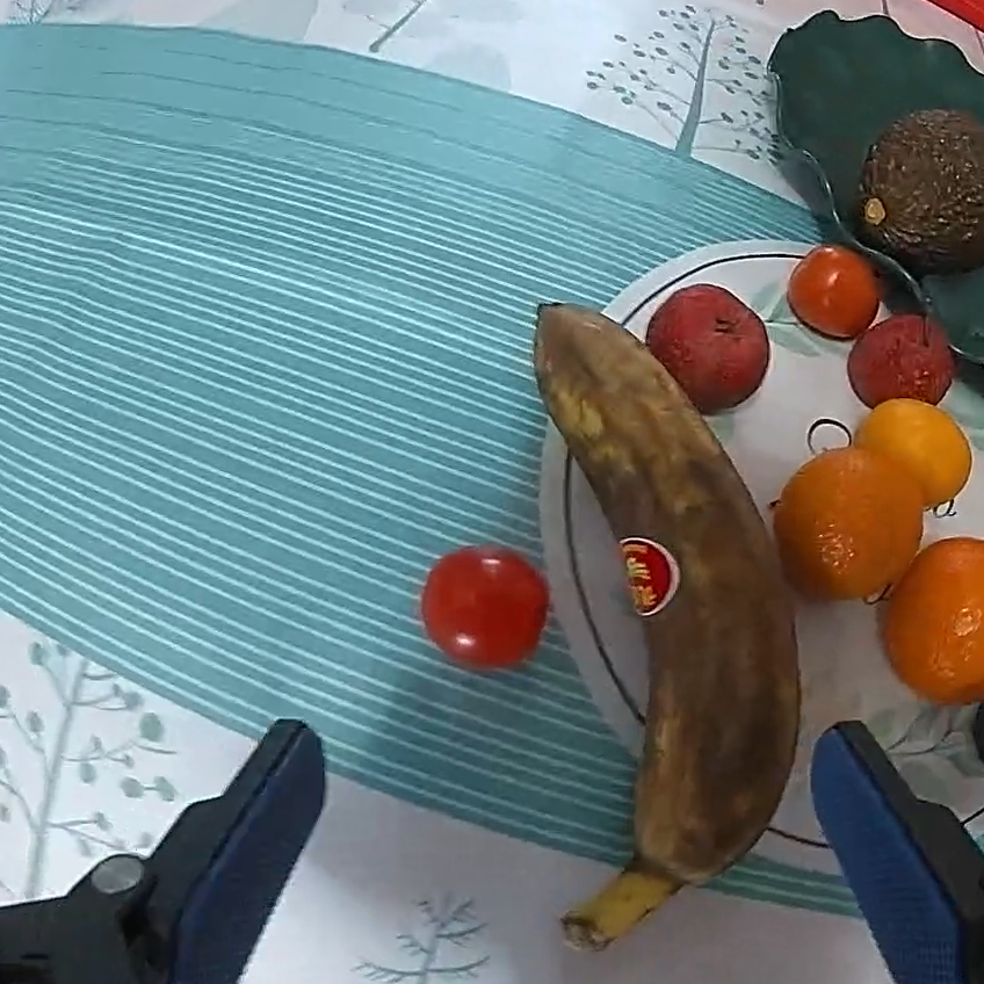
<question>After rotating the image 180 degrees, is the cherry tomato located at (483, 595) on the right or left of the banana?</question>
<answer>right</answer>
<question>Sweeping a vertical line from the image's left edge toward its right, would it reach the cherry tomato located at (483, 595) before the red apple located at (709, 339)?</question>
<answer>yes</answer>
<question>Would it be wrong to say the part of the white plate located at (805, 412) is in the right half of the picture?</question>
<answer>no</answer>
